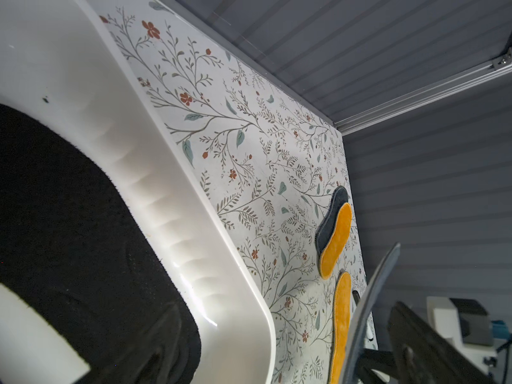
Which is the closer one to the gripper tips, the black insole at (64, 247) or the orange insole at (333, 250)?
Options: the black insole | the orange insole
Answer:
the black insole
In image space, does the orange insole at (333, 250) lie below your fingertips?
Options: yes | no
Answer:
no
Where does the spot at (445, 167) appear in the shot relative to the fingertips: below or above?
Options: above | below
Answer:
above
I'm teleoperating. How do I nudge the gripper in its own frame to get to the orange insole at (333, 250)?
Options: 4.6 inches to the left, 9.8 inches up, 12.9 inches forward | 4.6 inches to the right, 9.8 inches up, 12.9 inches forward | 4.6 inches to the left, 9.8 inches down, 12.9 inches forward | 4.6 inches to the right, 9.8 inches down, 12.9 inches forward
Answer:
4.6 inches to the right, 9.8 inches down, 12.9 inches forward
